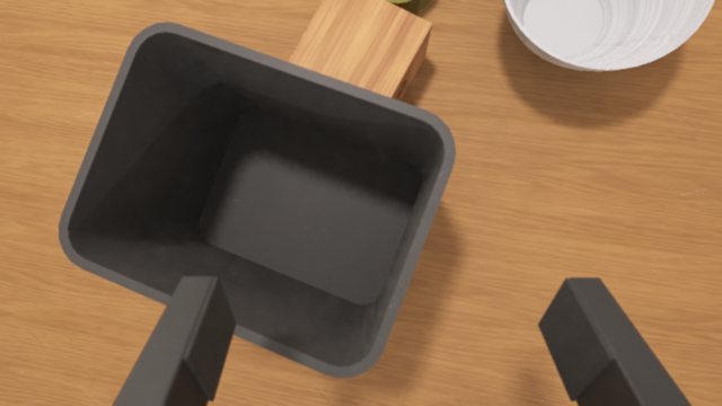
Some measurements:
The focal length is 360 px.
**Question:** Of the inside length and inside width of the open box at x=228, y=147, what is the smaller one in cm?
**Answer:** 11cm

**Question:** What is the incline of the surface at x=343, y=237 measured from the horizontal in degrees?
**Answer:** 0°

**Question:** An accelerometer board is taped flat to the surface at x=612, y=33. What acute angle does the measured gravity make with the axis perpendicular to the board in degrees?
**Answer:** 54°

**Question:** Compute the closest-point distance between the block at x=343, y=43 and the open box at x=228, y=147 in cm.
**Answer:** 1cm

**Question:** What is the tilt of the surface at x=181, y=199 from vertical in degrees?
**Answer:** 0°

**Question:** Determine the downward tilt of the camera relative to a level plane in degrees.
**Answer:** 84°

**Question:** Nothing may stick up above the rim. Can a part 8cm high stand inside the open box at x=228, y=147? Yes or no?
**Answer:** yes

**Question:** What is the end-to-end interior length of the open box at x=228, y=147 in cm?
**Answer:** 14cm

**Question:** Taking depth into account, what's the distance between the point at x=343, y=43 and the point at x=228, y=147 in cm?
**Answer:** 11cm

